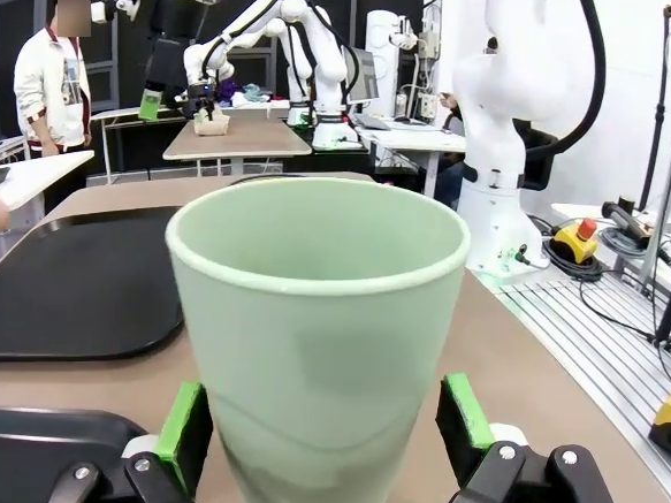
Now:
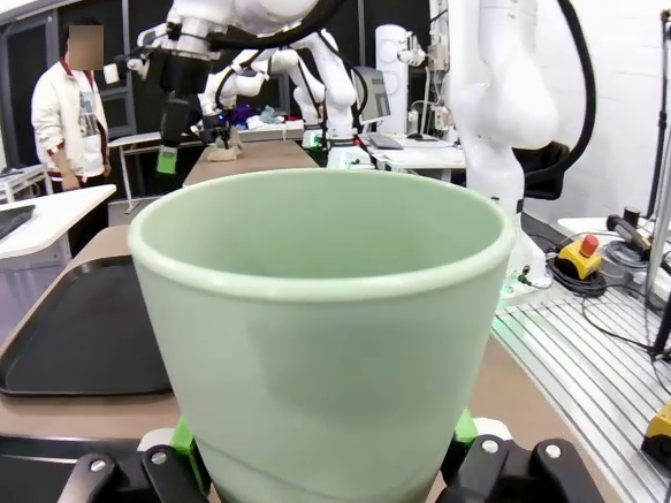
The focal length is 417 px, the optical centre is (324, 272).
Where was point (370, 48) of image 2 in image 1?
[360, 34]
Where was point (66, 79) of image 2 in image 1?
[51, 45]
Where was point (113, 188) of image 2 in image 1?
[91, 153]
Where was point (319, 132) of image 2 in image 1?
[305, 110]
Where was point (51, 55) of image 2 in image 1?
[38, 26]
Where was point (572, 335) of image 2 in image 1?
[571, 318]
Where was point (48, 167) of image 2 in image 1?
[28, 136]
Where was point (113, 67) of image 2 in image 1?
[101, 7]
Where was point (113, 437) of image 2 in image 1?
[73, 407]
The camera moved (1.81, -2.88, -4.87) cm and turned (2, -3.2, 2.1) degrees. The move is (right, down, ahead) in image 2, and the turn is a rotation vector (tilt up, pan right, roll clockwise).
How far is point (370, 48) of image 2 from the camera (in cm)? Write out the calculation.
Same point in image 1: (360, 34)
Lens distortion: too large to triangulate
Estimated depth ≈ 421.6 cm
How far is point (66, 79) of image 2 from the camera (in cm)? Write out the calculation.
Same point in image 1: (51, 45)
Lens distortion: too large to triangulate
Estimated depth ≈ 160.1 cm
